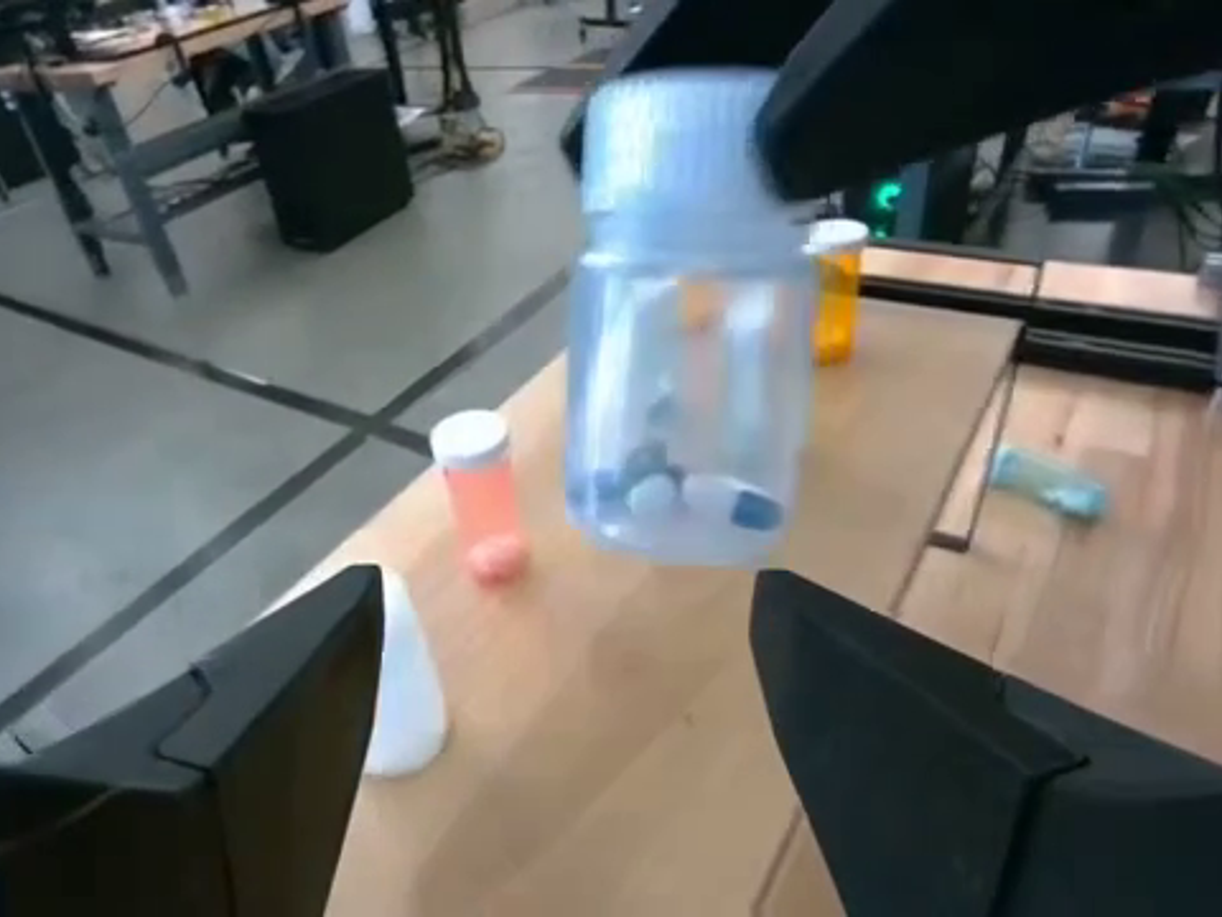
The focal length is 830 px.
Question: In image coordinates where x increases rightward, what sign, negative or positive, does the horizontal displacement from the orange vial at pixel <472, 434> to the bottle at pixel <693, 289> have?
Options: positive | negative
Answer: positive

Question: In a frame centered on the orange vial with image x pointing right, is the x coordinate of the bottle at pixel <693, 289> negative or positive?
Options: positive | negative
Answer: positive

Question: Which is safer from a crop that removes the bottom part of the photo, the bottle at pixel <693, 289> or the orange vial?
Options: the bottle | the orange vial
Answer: the bottle

